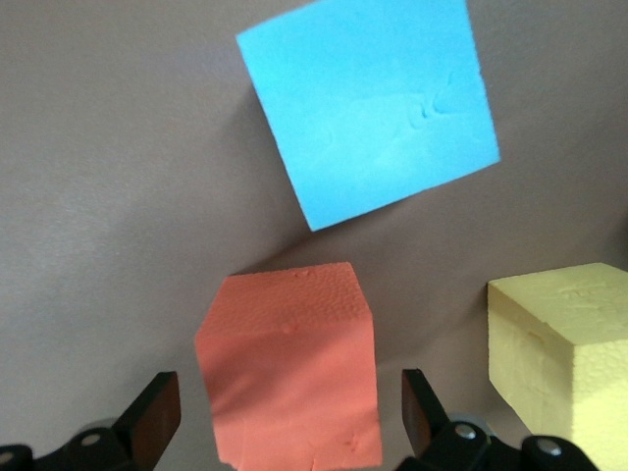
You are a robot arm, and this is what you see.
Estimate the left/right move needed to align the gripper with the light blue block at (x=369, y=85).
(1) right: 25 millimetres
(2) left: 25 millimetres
(1)
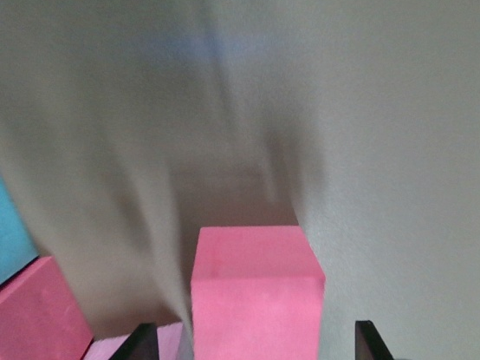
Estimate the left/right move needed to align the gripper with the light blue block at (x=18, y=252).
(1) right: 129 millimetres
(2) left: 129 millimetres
(2)
